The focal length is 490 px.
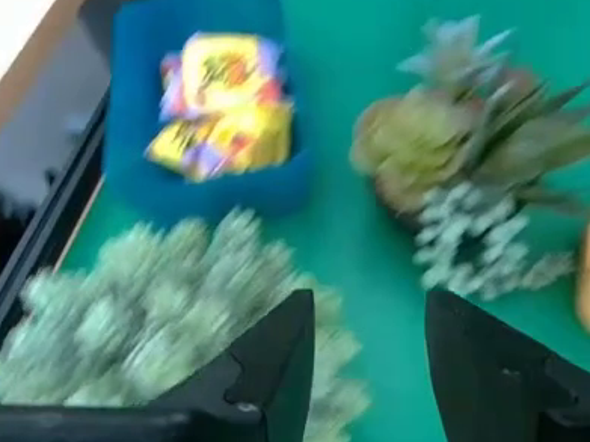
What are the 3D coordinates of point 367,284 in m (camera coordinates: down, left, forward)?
(0.040, -0.046, 0.310)

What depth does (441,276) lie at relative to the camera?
276 millimetres

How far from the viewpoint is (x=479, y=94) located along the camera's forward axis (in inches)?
10.12

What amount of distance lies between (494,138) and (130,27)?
281 millimetres

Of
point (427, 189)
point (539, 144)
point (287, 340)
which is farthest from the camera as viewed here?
point (427, 189)

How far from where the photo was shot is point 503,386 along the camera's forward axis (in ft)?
0.216

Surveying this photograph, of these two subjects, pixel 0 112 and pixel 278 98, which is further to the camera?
pixel 0 112

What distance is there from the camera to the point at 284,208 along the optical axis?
1.097 ft

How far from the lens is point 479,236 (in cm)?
26.1

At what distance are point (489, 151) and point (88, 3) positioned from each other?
44.5 centimetres

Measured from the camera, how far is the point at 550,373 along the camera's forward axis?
6.5 centimetres

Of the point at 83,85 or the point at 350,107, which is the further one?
the point at 83,85

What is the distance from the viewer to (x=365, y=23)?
43.1 cm

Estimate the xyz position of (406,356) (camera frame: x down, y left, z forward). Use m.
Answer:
(0.080, -0.066, 0.285)

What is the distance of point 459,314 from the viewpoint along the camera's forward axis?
3.45 inches

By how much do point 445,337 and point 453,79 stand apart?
21.1cm

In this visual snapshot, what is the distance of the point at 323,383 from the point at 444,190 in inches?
4.83

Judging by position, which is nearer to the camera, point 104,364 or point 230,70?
point 104,364

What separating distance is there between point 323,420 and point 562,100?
20.2cm

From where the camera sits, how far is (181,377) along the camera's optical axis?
158 millimetres

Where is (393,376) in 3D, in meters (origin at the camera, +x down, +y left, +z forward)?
(0.090, -0.057, 0.280)

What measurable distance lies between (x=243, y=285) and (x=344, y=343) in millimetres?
58

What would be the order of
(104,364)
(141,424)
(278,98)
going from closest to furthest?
(141,424) < (104,364) < (278,98)
